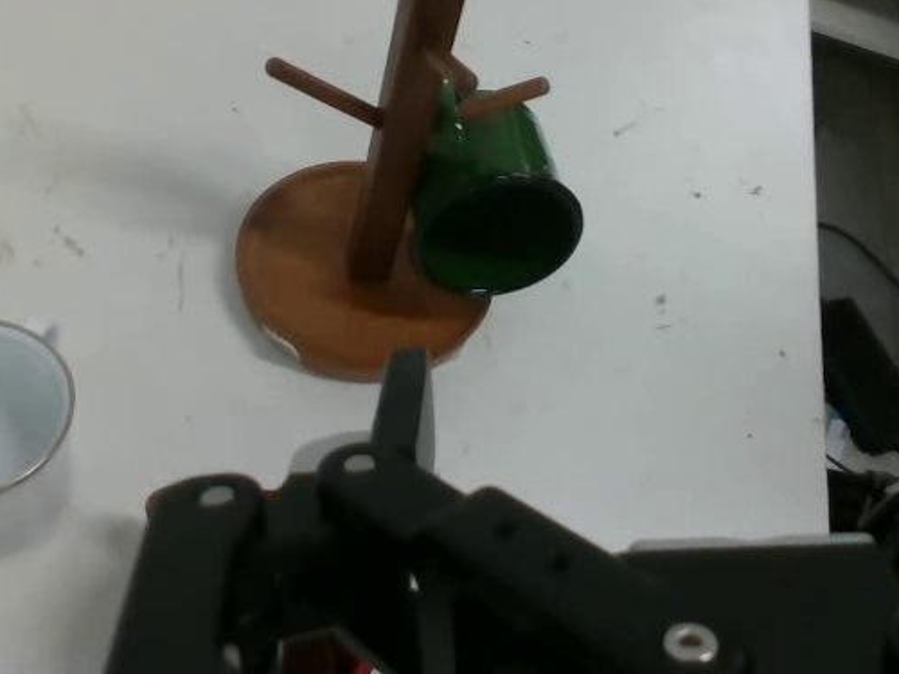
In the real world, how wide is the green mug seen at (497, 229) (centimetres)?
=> roughly 8.6 centimetres
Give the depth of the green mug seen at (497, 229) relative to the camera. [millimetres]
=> 598 millimetres from the camera.
